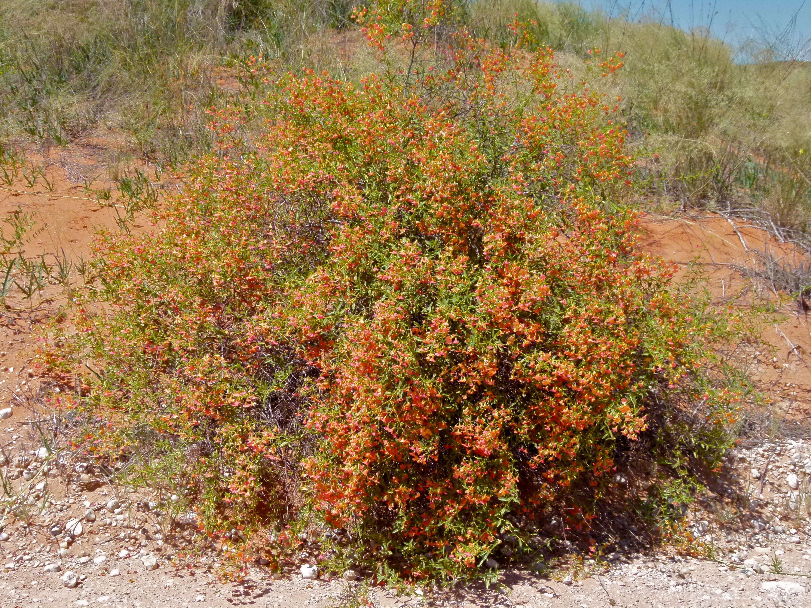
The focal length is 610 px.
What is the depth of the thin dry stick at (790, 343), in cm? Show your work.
Edge pixels: (776, 324), (806, 366)
True size ~ 37.3 cm
Size in pixels = sqrt((806 - 776)**2 + (366 - 324)**2) = 52 px
Distance = focal length * true size / size in pixels = 610 * 37.3 / 52 = 437.6 cm
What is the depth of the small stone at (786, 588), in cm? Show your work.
Edge pixels: (761, 584), (805, 589)
True size ~ 20.4 cm
Size in pixels = sqrt((805 - 761)**2 + (589 - 584)**2) = 44 px
Distance = focal length * true size / size in pixels = 610 * 20.4 / 44 = 282.8 cm
